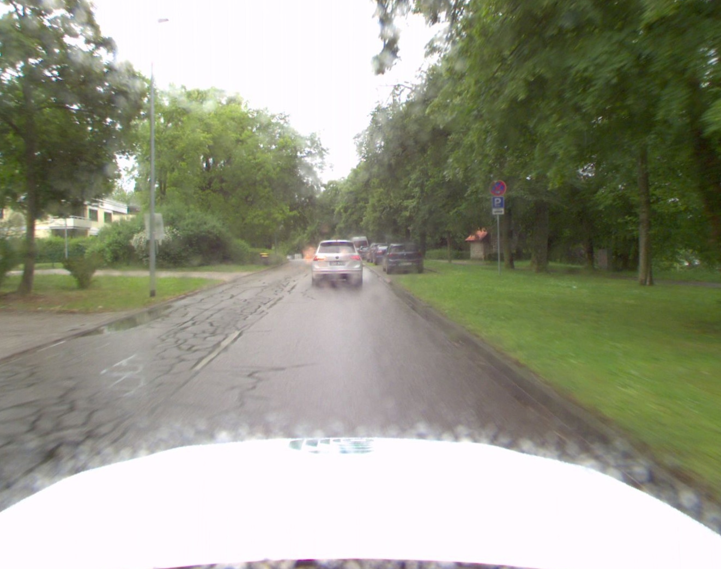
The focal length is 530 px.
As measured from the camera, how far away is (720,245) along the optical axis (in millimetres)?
9109

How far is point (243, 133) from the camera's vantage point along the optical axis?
45.0 meters

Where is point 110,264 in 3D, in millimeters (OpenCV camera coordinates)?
(-15228, -1187, 30978)

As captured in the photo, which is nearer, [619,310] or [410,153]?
[619,310]

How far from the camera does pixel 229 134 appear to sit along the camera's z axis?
139 feet

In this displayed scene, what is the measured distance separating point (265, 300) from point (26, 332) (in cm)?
606

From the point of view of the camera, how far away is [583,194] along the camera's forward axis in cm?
3664

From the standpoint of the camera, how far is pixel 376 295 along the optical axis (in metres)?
15.4

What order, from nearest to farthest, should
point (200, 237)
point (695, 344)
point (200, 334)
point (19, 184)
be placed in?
point (695, 344), point (200, 334), point (19, 184), point (200, 237)

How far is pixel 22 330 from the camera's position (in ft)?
33.3

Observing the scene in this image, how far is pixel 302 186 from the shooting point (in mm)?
45106

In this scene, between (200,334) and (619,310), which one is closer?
(200,334)

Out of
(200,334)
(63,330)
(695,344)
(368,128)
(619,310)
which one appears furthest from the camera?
(368,128)

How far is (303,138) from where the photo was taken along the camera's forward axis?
49.9 metres

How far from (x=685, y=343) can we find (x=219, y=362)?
606cm

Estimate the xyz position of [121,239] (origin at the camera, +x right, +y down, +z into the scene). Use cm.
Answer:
(-1486, -278, 3144)

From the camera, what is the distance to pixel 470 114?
1026 centimetres

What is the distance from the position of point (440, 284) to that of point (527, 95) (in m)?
9.15

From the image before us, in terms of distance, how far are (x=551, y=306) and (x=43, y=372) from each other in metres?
9.52

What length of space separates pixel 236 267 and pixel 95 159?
19.2m

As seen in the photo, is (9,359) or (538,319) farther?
(538,319)

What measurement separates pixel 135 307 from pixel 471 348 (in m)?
9.79

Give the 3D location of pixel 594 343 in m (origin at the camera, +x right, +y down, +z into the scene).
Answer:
(2.96, 0.73, 7.13)
